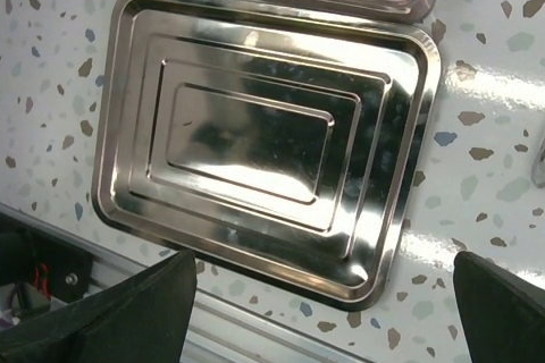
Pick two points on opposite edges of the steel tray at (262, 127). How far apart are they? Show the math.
Physical span: about 25.4 cm
Edges: (241, 269), (282, 7)
Span in pixels = sqrt((282 - 241)^2 + (269 - 7)^2) = 265 px
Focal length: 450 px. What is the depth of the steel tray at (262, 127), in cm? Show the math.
Distance from the camera = focal length * physical span / span in pixels = 450 * 25.4 / 265 = 43.1 cm
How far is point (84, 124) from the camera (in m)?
0.508
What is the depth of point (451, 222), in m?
0.386
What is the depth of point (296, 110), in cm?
42.1
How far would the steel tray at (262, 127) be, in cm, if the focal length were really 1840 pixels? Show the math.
Distance from the camera = focal length * physical span / span in pixels = 1840 * 25.4 / 265 = 176.4 cm
